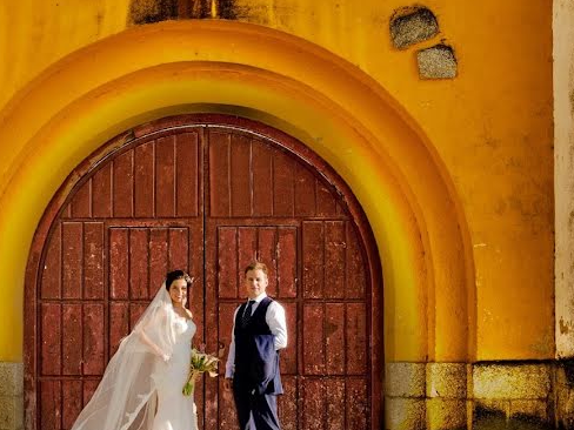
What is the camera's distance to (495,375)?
28.0ft

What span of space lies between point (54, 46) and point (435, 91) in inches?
99.6

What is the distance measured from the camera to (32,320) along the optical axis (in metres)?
9.01

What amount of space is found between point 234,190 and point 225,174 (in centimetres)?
14

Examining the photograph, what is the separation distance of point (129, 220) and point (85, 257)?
41 cm

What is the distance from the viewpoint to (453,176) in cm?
856

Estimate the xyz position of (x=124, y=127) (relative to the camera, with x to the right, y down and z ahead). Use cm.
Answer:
(-115, -62, 909)

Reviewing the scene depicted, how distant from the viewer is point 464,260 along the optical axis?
8798mm

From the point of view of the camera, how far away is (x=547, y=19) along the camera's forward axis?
8674 mm

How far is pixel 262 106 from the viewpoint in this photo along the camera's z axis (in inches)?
356

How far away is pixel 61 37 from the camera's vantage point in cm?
847

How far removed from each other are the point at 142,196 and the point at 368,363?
6.46 ft

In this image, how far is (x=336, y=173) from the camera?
30.1 feet

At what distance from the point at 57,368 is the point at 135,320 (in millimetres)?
650

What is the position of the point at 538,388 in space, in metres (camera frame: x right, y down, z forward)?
(1.62, 1.12, 8.55)

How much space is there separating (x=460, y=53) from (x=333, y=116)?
985mm

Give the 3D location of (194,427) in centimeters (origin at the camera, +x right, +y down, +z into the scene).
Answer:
(-59, 135, 827)

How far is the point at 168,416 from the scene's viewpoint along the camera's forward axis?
26.8ft
